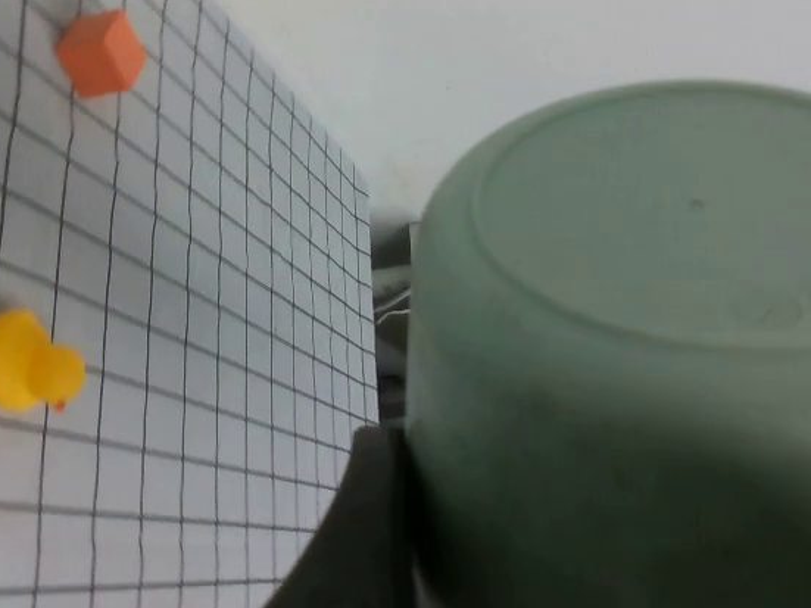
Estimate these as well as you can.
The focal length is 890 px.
[request] Suppose another picture is butted against this photo's left edge. Is the yellow duck nearer that shared border than the opposite edge? Return JSON.
[reply] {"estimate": "yes"}
[request] If this photo were turned upside down, which would then appear higher in it: the orange cube at (x=99, y=50) or the yellow duck? Return JSON.
[reply] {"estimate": "the yellow duck"}
[request] Going by the picture, should the yellow duck be shifted left or right to make it more off-centre? Return JSON.
[reply] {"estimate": "left"}
